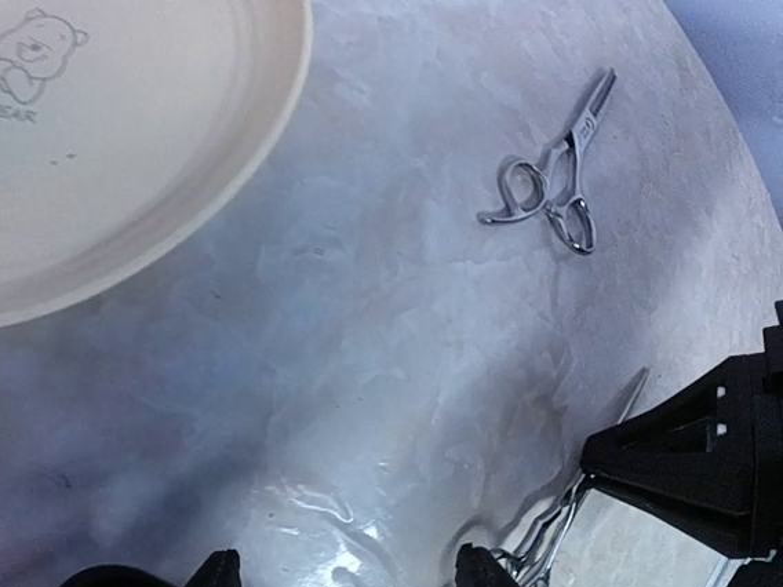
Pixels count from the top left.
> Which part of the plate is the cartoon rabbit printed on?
The cartoon animal on the plate is a bear, not a rabbit, and it is near the top left of the photo.
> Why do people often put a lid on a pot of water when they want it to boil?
The lid traps heat, so the water boils sooner.
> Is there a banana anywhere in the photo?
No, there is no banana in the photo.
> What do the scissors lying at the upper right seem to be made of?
Shiny metal
> Where does the cream round plate seen at [109, 178] sit, left or right, with respect to the gripper?
left
